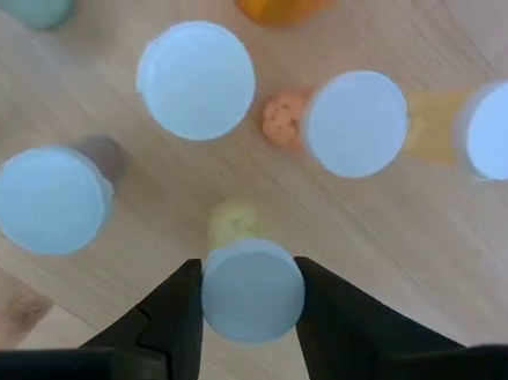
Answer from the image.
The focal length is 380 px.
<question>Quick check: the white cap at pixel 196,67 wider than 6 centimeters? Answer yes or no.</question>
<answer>No.</answer>
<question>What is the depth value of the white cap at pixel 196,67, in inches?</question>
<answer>The depth is 3.4 inches.</answer>
